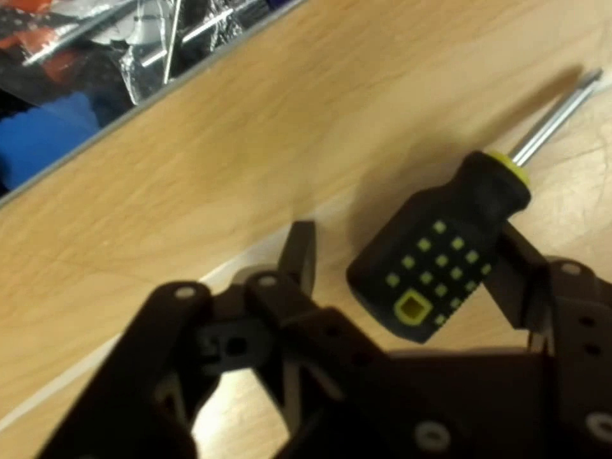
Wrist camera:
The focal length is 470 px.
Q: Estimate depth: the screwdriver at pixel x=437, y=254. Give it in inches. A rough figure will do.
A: 6in
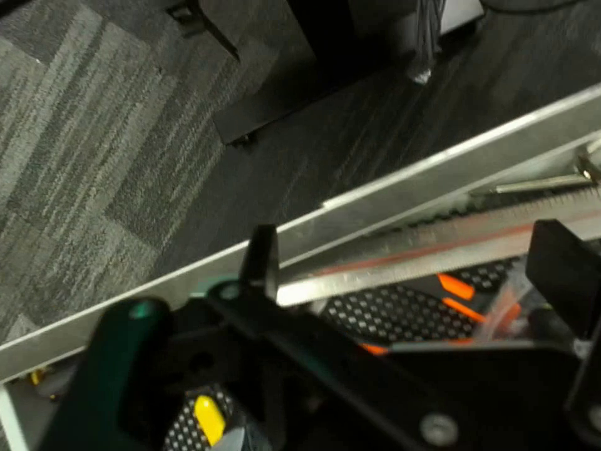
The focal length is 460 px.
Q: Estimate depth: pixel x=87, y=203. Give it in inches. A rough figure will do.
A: 54in
